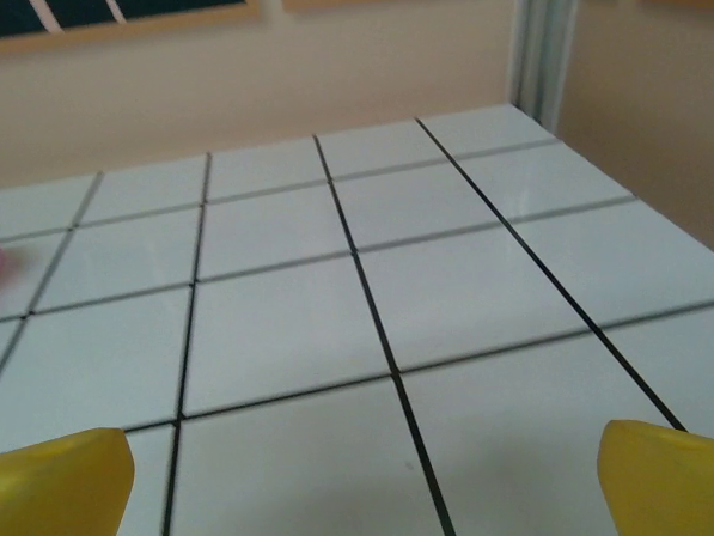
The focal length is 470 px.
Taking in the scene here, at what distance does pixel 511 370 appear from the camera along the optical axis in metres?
0.214

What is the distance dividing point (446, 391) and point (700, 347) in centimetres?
11.9

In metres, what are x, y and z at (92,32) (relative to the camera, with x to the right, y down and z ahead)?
(-0.228, -0.202, 0.403)

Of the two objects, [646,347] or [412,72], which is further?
[412,72]

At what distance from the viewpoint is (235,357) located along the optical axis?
235mm

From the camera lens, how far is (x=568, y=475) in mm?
173

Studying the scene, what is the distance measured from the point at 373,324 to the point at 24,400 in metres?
0.176

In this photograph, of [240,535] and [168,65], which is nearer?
[240,535]

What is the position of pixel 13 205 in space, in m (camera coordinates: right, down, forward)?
(-0.293, -0.054, 0.395)

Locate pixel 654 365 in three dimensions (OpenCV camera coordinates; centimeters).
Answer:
(13.2, 4.3, 20.9)

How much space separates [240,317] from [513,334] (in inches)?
5.63

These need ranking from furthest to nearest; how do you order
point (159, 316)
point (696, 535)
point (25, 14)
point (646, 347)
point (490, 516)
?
point (25, 14)
point (159, 316)
point (646, 347)
point (490, 516)
point (696, 535)

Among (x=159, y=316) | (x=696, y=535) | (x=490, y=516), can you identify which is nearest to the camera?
(x=696, y=535)

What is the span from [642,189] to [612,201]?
71 mm

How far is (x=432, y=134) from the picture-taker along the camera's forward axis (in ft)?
1.404

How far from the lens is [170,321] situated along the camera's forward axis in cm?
26.1

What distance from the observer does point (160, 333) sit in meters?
0.254

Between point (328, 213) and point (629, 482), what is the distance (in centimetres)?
27.4

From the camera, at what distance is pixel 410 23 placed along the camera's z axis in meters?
0.449

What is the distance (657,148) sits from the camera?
35.2 centimetres

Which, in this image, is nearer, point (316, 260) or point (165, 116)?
point (316, 260)

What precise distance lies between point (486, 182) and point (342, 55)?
0.670 ft

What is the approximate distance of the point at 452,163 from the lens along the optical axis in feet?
1.254
